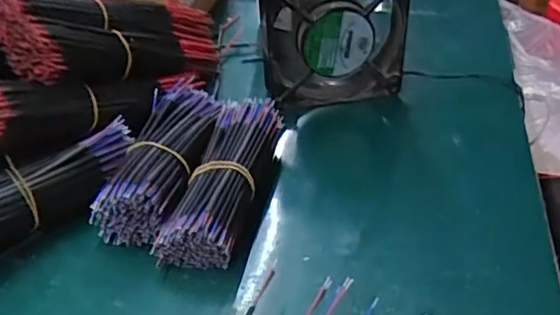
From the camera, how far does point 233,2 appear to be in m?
0.71

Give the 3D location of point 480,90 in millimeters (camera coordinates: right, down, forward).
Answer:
(182, -60, 534)

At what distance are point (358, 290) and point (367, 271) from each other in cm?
1.7

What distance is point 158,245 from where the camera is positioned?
0.37 meters

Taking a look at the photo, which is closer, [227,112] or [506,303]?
[506,303]

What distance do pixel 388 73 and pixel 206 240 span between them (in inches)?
9.91

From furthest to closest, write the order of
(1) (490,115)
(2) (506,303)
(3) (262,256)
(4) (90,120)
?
(1) (490,115) > (4) (90,120) > (3) (262,256) > (2) (506,303)

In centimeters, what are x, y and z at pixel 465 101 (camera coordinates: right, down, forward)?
(16.6, -5.0, 52.9)

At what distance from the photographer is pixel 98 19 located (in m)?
0.47

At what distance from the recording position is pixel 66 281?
0.38 metres

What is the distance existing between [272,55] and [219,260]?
199mm

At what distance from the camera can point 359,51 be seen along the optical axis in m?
0.50

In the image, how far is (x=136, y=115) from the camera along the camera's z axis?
18.87 inches

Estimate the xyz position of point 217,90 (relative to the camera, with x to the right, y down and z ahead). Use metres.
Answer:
(-0.059, -0.063, 0.555)

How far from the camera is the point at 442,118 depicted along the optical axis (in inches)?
20.68

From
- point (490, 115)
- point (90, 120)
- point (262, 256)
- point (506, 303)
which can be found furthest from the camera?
point (490, 115)

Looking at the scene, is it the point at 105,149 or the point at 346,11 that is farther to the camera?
the point at 346,11

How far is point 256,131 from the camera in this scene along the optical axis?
1.458 ft

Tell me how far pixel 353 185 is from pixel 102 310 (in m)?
0.20

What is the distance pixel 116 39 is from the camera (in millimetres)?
472

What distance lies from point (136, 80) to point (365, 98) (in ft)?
0.67

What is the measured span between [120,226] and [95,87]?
0.12 meters

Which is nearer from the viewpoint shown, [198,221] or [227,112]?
[198,221]
